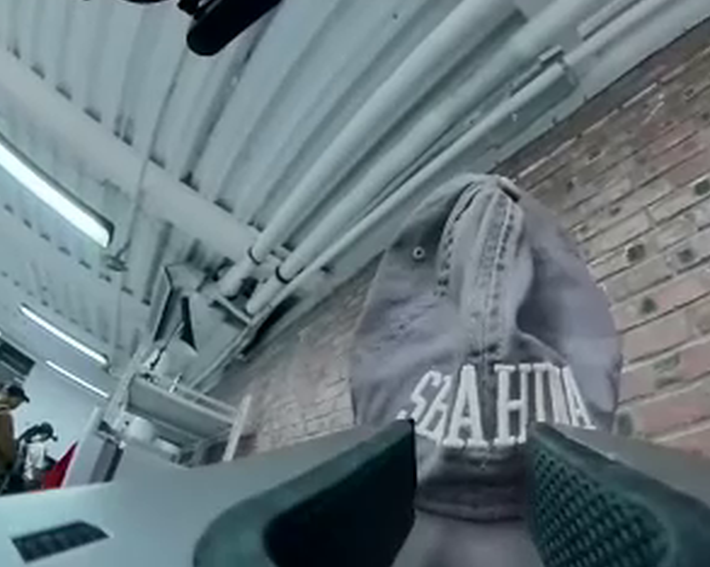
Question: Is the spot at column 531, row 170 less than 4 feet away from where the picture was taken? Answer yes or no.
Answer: yes

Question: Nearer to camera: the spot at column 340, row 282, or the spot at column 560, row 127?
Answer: the spot at column 560, row 127

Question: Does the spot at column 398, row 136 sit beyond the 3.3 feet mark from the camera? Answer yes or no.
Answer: yes

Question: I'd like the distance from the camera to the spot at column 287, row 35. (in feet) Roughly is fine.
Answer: 4 feet

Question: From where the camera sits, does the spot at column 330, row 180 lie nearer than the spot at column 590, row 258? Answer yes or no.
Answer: no

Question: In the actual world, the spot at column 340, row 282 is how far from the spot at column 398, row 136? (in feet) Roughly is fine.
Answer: 3 feet

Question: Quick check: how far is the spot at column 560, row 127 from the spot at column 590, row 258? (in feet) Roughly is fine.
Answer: 2 feet

